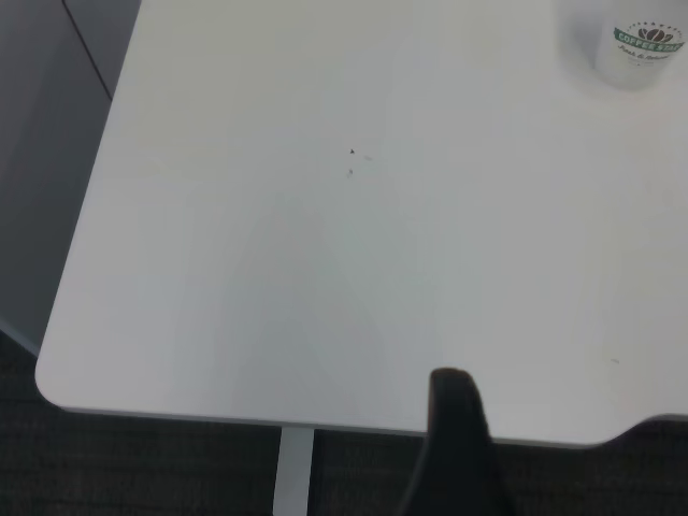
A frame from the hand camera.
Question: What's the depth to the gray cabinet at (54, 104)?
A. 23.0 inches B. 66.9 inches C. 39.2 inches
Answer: C. 39.2 inches

